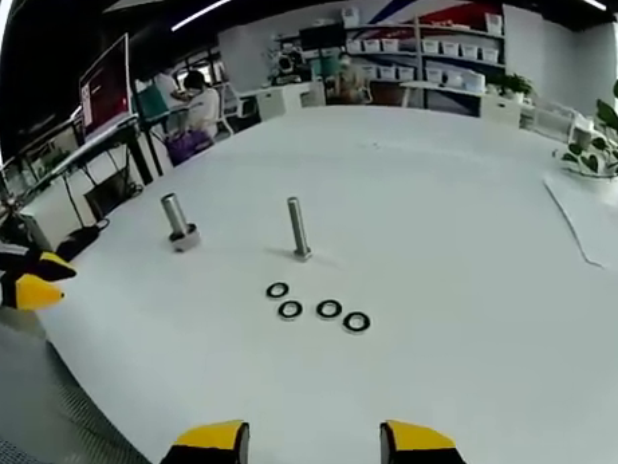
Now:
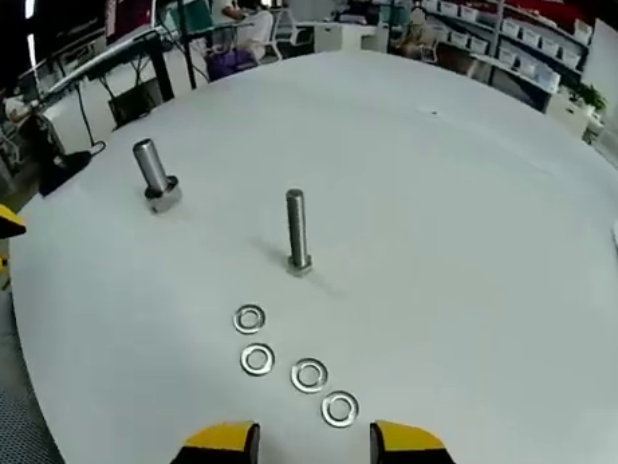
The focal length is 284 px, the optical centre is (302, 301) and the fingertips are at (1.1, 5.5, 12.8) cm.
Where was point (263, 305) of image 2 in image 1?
[284, 281]
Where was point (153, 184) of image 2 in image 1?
[177, 228]
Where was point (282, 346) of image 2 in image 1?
[305, 299]
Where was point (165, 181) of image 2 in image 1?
[186, 227]
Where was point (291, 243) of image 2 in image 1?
[295, 236]
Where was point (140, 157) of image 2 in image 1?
[167, 207]
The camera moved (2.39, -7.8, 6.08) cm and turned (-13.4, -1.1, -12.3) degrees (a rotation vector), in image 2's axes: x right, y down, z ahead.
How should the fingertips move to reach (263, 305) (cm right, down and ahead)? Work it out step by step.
Match in image 1: (284, 281)
Lens distortion: small
Without the rotation = (284, 281) rotated by (13.4, 1.1, 12.3) degrees = (301, 209)
Parallax in y = 209 - 305 = -96 px
Pixels from centre = 209 - 301 = -92 px
Depth = (focal length × move down - pixels from centre × move ahead) / parallax = (284 × (-7.8) - (-92) × 6.08) / (-96) = (-2215.2 - (-559.36)) / (-96) = -1655.84 / (-96) = 17.2 cm
Right of the camera = (x - centre x) × depth / focal length = (263 - 302) × 17.2 / 284 = -2.4 cm
Down from the camera = (y - centre y) × depth / focal length = (305 - 301) × 17.2 / 284 = 0.2 cm
From the fingertips = (right, down, depth) - fingertips = (-2.4, 0.2, 17.2) - (1.1, 5.5, 12.8) = (-3.5, -5.3, 4.4) cm
Between the fingers? no
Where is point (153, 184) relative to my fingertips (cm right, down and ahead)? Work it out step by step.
Match in image 1: (177, 228)
Lens distortion: too large to triangulate
Estimated depth ≈ 21.1 cm
Right of the camera ≈ -13.2 cm
Down from the camera ≈ -10.4 cm
From the fingertips = (right, down, depth) - fingertips = (-13.2, -10.4, 21.1) - (1.1, 5.5, 12.8) = (-14.3, -15.9, 8.3) cm
Between the fingers? no
